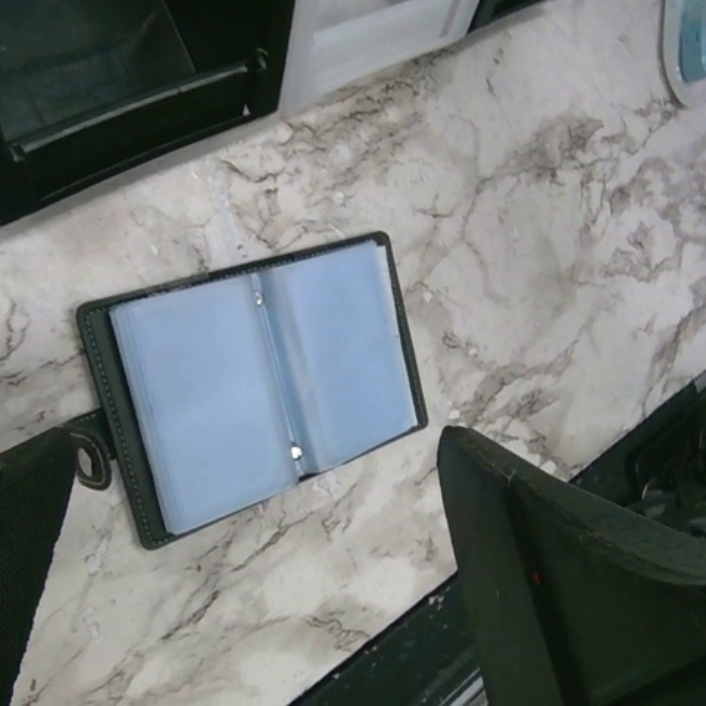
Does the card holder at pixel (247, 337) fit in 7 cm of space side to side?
no
